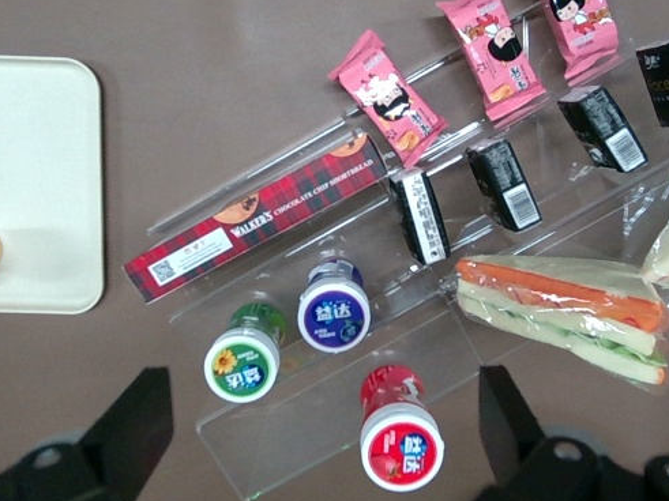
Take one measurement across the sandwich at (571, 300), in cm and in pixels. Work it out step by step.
Real size ≈ 13.8 cm
Edges: (465, 259), (662, 335)
Size in pixels = √((662 - 465)² + (335 - 259)²) = 211 px
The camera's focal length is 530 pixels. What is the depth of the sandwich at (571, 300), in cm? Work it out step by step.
Distance = focal length · real size / size in pixels = 530 · 13.8 / 211 = 34.7 cm
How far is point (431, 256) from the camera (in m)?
0.420
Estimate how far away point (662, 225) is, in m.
0.567
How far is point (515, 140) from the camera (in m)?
0.551
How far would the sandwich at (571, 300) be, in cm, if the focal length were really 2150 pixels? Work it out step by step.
Distance = focal length · real size / size in pixels = 2150 · 13.8 / 211 = 140.6 cm
